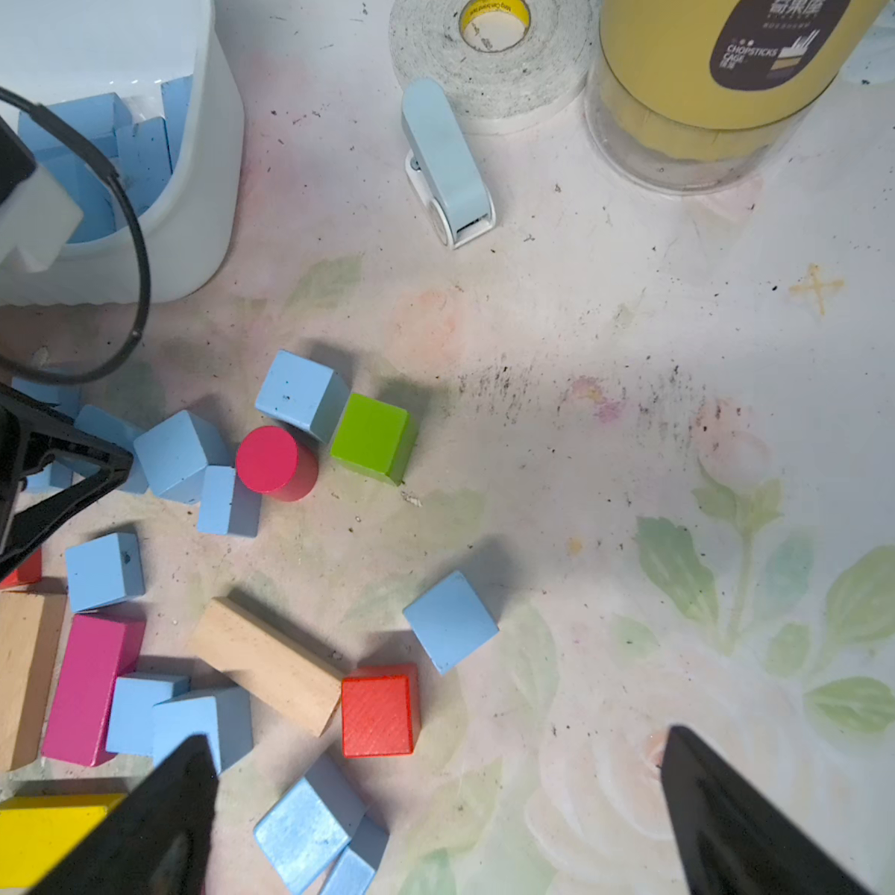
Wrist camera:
Counting pixel columns from the left edge, does the red cylinder seen at 278,468 come before the middle column?
Options: no | yes
-> yes
To swap the red cylinder seen at 278,468 and the blue cube seen at 452,623, which way should someone at the camera slide the blue cube seen at 452,623, right or left?
Options: right | left
-> left
Which is safer from a crop that removes the top part of the photo, the red cylinder seen at 278,468 or the blue cube seen at 452,623?
Options: the red cylinder | the blue cube
-> the blue cube
Scanning this photo from top to bottom, which of the red cylinder seen at 278,468 or the red cube seen at 377,691 do you reach last?
Options: the red cylinder | the red cube
-> the red cube
